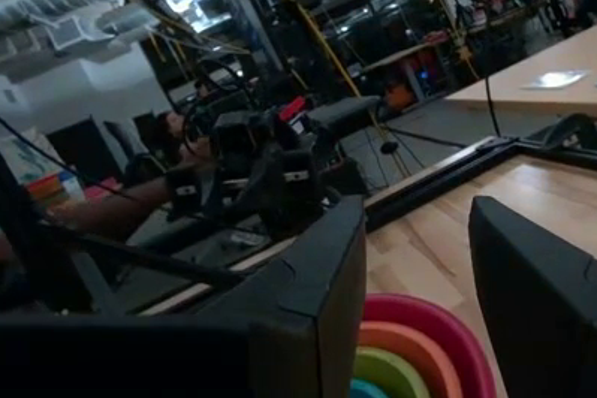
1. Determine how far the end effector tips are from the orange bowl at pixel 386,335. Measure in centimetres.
22.9
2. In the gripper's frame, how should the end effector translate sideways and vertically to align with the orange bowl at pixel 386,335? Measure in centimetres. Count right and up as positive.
(0.2, -17.3)
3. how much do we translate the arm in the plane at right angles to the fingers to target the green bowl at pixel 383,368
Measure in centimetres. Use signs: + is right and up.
(0.0, -18.6)
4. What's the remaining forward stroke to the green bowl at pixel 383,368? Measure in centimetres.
13.5
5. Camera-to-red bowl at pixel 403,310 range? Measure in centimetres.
30.9
